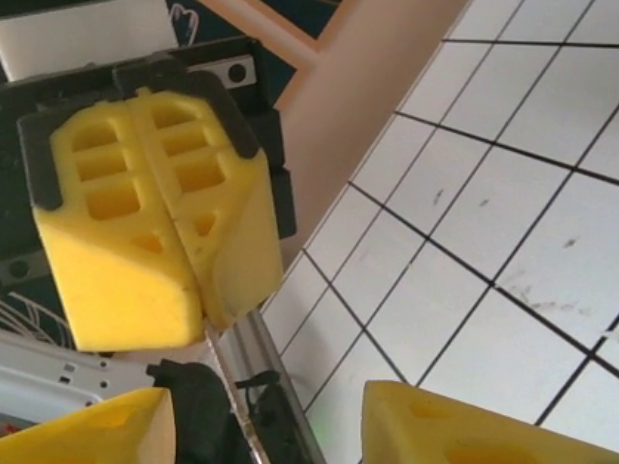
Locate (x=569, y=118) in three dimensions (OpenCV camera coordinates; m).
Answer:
(0.197, -0.087, 0.459)

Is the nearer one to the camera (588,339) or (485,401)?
(588,339)

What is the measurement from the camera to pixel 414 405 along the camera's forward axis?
83 mm

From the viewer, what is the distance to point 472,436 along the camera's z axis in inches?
2.94

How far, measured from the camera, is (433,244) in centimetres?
52.2

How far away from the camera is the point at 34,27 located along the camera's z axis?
14.5 centimetres

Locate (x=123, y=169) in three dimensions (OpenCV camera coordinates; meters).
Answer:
(-0.041, -0.014, 0.126)

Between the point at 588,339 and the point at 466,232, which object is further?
the point at 466,232

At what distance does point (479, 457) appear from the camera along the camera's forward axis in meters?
0.075

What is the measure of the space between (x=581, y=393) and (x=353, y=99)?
0.488m

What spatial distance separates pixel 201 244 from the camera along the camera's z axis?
108 millimetres

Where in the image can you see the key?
[234,407]

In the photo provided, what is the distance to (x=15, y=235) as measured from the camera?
0.547ft

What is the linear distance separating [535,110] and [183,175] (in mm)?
437

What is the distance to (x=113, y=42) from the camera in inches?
6.30

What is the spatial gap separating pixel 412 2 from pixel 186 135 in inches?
26.43

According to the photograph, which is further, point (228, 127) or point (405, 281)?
point (405, 281)

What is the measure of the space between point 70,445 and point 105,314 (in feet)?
0.155
